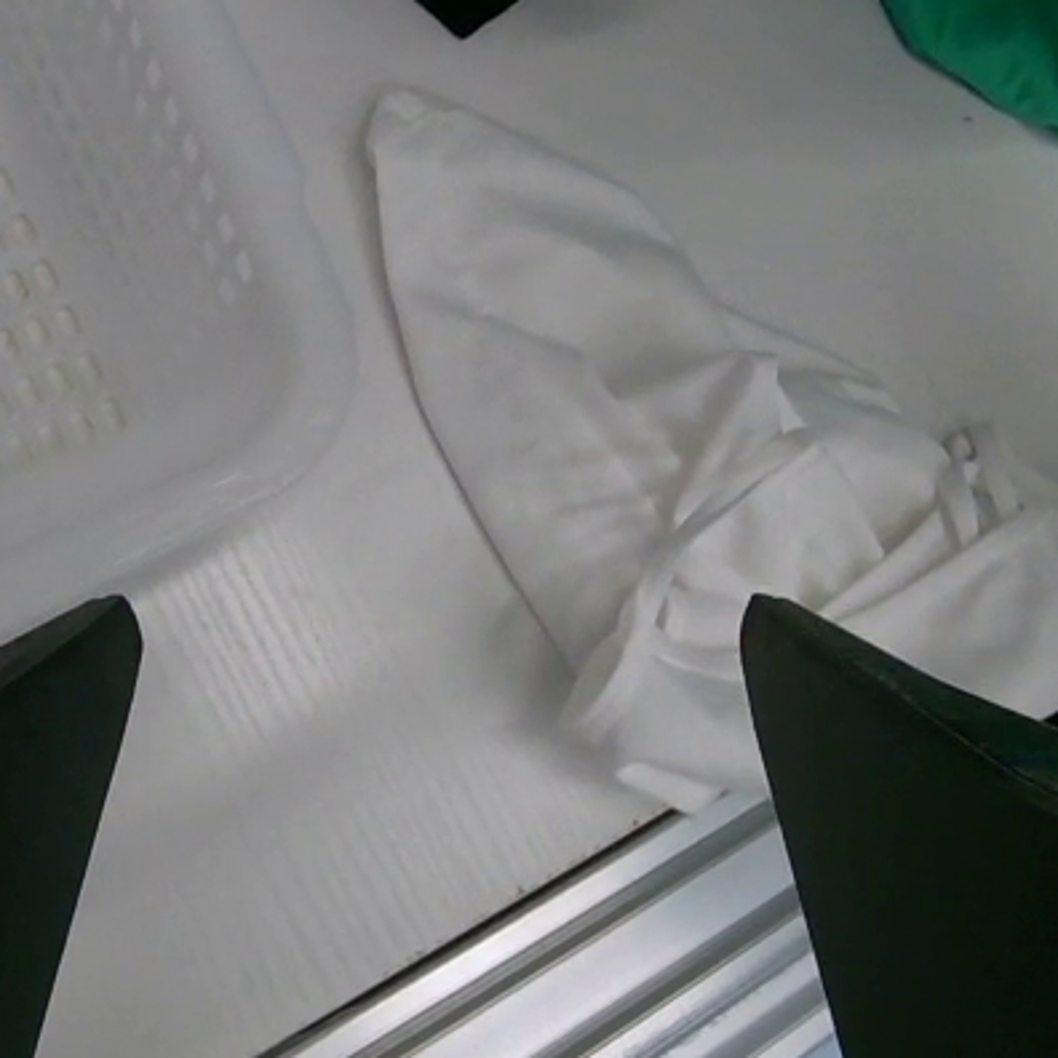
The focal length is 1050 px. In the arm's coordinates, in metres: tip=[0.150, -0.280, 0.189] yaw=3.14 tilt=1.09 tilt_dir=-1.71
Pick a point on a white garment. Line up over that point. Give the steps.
White garment: at (655, 458)
Spot straight below the gripper: (291, 664)
Offset right in the image ≈ 0.113 m
Offset up in the image ≈ 0.066 m
Image right, in the arm's axes = (cos(yaw), sin(yaw)) = (cos(3.14), sin(3.14)) = (-1.000, 0.002)
Image up, in the arm's axes = (-sin(yaw), cos(yaw)) = (-0.002, -1.000)
Move = offset right × image right + offset up × image up = 0.113 × (-1.000, 0.002) + 0.066 × (-0.002, -1.000) = (-0.113, -0.066) m
Target = tip + move = (0.150, -0.280) + (-0.113, -0.066) = (0.037, -0.346) m
Distance to move = √((-0.113)² + (-0.066)²) = 0.131 m
Lined up before moving (within 0.02 m)? 0.131 ≥ 0.02, so no
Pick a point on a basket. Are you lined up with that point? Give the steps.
Basket: at (295, 378)
Spot straight below the gripper: (291, 664)
Offset right in the image ≈ -0.012 m
Offset up in the image ≈ 0.060 m
Image right, in the arm's axes = (cos(yaw), sin(yaw)) = (cos(3.14), sin(3.14)) = (-1.000, 0.002)
Image up, in the arm's axes = (-sin(yaw), cos(yaw)) = (-0.002, -1.000)
Move = offset right × image right + offset up × image up = -0.012 × (-1.000, 0.002) + 0.060 × (-0.002, -1.000) = (0.012, -0.060) m
Target = tip + move = (0.150, -0.280) + (0.012, -0.060) = (0.162, -0.340) m
Distance to move = √(0.012² + (-0.060)²) = 0.061 m
Lined up (within 0.02 m)? 0.061 ≥ 0.02, so no
